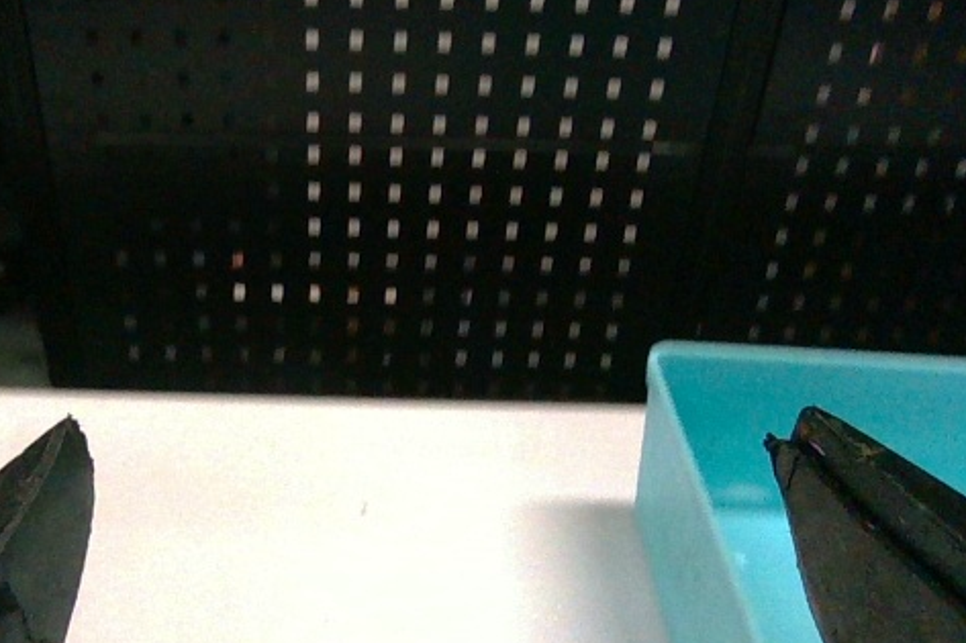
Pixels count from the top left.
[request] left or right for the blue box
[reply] Easy: right.
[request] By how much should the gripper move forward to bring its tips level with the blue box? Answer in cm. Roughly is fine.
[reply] About 14 cm.
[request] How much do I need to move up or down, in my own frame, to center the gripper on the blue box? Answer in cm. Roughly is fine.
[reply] Move 17 cm down.
